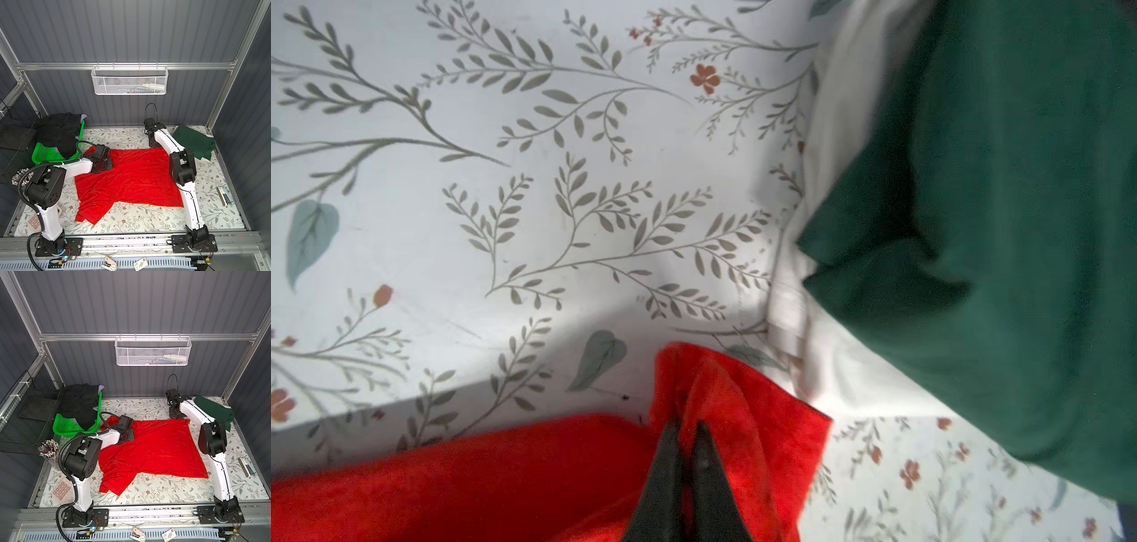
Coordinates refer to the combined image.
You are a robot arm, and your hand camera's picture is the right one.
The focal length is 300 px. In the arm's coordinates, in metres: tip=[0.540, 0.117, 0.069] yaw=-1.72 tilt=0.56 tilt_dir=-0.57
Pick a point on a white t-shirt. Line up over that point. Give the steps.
White t-shirt: pixel (841, 117)
Going straight down, the gripper lands at: (656, 378)
Gap right in the image ≈ 0.083 m
Gap up in the image ≈ 0.118 m
Image right, in the arm's axes = (cos(yaw), sin(yaw)) = (cos(-1.72), sin(-1.72)) = (-0.149, -0.989)
Image up, in the arm's axes = (-sin(yaw), cos(yaw)) = (0.989, -0.149)
Move = gap right * image right + gap up * image up = 0.083 * (-0.149, -0.989) + 0.118 * (0.989, -0.149) = (0.104, -0.100) m
Target = tip + move = (0.540, 0.117) + (0.104, -0.100) = (0.644, 0.017) m
Distance to move = sqrt(0.104^2 + (-0.100)^2) = 0.144 m
Already lined up (within 0.02 m)? 0.144 >= 0.02, so no
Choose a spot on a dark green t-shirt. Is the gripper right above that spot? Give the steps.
Dark green t-shirt: pixel (1020, 236)
Going straight down, the gripper lands at: (656, 378)
Gap right in the image ≈ 0.113 m
Gap up in the image ≈ 0.061 m
Image right, in the arm's axes = (cos(yaw), sin(yaw)) = (cos(-1.72), sin(-1.72)) = (-0.149, -0.989)
Image up, in the arm's axes = (-sin(yaw), cos(yaw)) = (0.989, -0.149)
Move = gap right * image right + gap up * image up = 0.113 * (-0.149, -0.989) + 0.061 * (0.989, -0.149) = (0.043, -0.121) m
Target = tip + move = (0.540, 0.117) + (0.043, -0.121) = (0.583, -0.004) m
Distance to move = sqrt(0.043^2 + (-0.121)^2) = 0.128 m
Lined up (within 0.02 m)? 0.128 >= 0.02, so no
